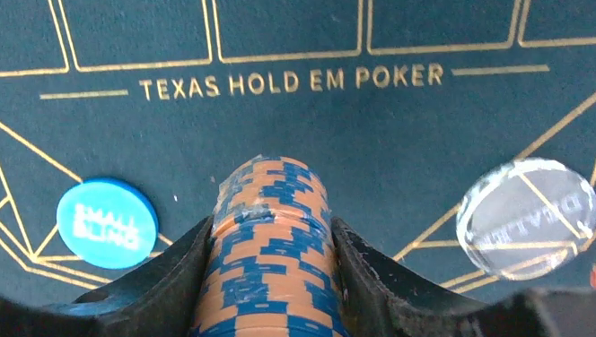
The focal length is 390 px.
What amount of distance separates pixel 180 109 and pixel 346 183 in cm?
8.5

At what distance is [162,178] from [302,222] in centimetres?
10.5

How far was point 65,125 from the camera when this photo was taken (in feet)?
0.57

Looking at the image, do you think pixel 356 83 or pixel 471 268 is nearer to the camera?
pixel 356 83

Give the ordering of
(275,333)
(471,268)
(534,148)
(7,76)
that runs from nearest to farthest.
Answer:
1. (275,333)
2. (7,76)
3. (534,148)
4. (471,268)

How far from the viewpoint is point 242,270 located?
3.44 inches

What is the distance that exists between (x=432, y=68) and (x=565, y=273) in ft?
0.47

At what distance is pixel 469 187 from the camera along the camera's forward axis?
0.19m

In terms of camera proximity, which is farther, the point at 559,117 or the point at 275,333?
the point at 559,117

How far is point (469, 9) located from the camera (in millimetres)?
161

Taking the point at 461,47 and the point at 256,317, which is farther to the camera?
the point at 461,47

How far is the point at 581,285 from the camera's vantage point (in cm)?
22.1

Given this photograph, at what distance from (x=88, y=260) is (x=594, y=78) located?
255 mm

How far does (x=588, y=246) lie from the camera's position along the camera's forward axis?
21.1cm

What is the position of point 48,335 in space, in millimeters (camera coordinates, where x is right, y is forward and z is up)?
(-28, 40, -18)

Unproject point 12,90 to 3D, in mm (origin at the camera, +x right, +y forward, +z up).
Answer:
(-128, 166, 35)

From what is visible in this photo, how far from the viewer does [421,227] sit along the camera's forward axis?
0.20 metres

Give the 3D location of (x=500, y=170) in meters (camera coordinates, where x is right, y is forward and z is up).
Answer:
(0.096, 0.190, -0.001)

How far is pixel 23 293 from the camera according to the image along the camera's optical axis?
0.691 feet

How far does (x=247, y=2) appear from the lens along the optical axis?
0.16 m

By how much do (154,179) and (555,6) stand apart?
0.19m

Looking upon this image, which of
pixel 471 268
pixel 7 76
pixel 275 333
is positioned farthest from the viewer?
pixel 471 268

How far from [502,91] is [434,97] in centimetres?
2.9
